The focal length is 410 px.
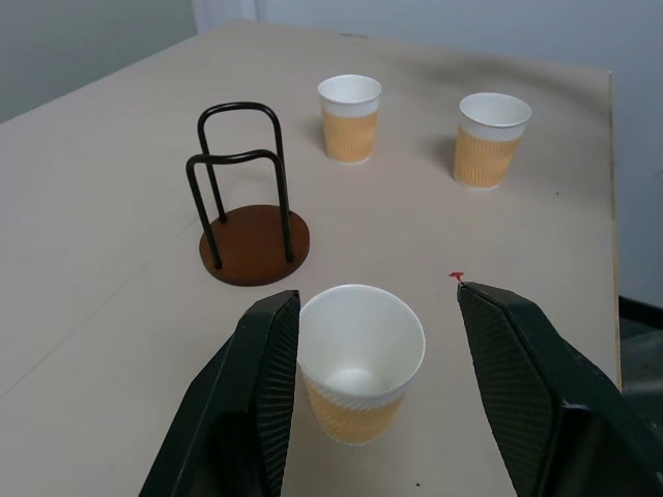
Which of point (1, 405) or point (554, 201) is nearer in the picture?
point (1, 405)

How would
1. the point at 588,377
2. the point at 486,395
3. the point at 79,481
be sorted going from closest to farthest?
the point at 588,377
the point at 486,395
the point at 79,481

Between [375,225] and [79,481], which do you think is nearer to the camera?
[79,481]

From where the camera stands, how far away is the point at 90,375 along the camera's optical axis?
28.6cm

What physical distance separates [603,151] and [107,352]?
1.797 feet

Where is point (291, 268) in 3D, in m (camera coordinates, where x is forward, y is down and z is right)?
(0.342, 0.015, -0.033)

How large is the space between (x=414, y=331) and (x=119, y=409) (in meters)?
0.203

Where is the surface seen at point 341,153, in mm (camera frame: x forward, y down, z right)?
(451, -106, 11)

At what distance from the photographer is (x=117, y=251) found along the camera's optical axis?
1.202ft

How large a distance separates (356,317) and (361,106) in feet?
0.835

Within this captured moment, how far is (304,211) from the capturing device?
0.401m

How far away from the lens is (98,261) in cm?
35.8

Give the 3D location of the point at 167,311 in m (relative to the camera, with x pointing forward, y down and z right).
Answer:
(0.323, 0.048, -0.130)

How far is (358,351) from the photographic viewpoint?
0.835 ft

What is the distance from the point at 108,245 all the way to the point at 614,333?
42.8 centimetres

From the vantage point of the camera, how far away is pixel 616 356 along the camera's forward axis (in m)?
0.291

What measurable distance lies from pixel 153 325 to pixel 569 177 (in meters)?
0.436

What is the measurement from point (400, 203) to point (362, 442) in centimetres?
23.4

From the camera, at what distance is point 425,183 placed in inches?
16.83

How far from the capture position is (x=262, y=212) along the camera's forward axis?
0.388 metres

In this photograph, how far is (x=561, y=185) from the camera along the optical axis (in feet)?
1.408

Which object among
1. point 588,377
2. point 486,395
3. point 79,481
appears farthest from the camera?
point 79,481

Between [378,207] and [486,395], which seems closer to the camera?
[486,395]
